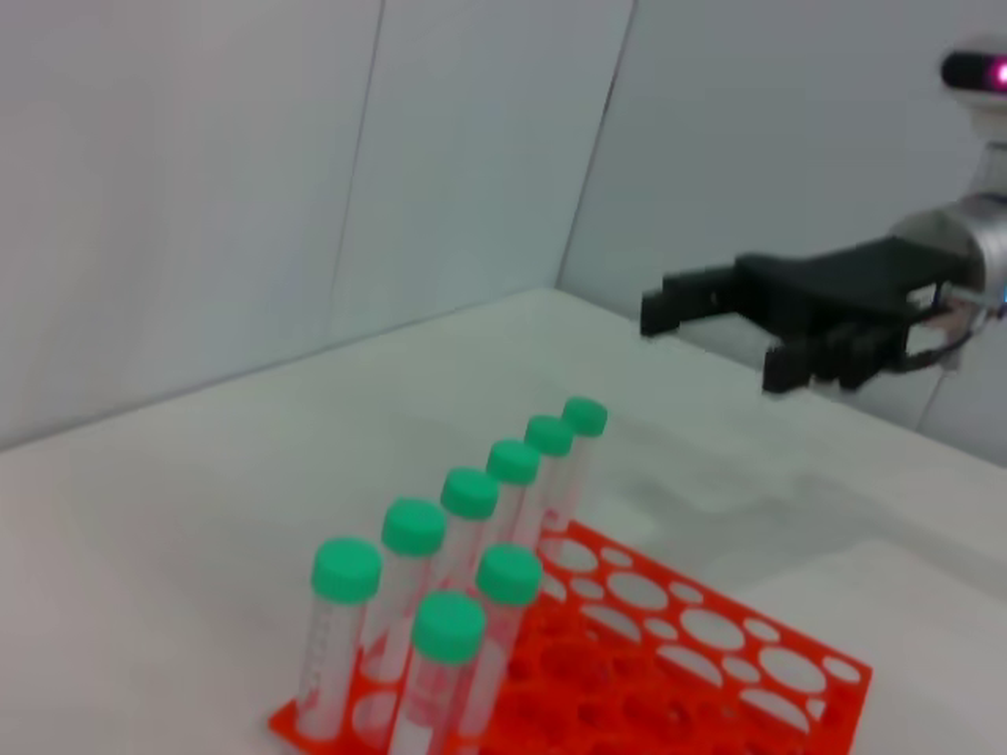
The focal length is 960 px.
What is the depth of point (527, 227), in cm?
93.5
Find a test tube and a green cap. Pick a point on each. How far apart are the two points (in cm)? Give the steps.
Test tube: pixel (348, 562), depth: about 28.7 cm
Green cap: pixel (449, 628), depth: about 27.3 cm
Difference in the image plane: about 3.5 cm
Depth difference = 28.7 - 27.3 = 1.4 cm
Straight-line distance = sqrt(difference in the image plane^2 + depth difference^2) = sqrt(3.5^2 + 1.4^2) = 3.8 cm
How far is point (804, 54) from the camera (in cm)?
87.6
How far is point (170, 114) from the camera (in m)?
0.514
